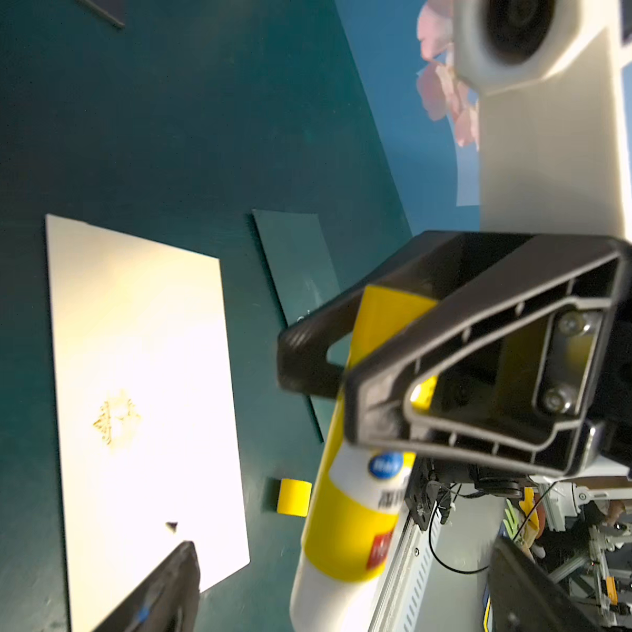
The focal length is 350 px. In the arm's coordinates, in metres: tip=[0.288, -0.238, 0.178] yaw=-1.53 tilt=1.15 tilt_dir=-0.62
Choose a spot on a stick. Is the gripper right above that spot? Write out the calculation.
Stick: at (347, 524)
Spot straight below the gripper: (338, 537)
Gap right in the image ~ 0.001 m
Gap up in the image ~ 0.003 m
Image right, in the arm's axes = (cos(yaw), sin(yaw)) = (cos(-1.53), sin(-1.53)) = (0.041, -0.999)
Image up, in the arm's axes = (-sin(yaw), cos(yaw)) = (0.999, 0.041)
Move = gap right * image right + gap up * image up = 0.001 * (0.041, -0.999) + 0.003 * (0.999, 0.041) = (0.003, -0.001) m
Goal = tip + move = (0.288, -0.238) + (0.003, -0.001) = (0.291, -0.239) m
Length of the move = sqrt(0.003**2 + (-0.001)**2) = 0.003 m
Lined up (within 0.02 m)? 0.003 < 0.02, so yes
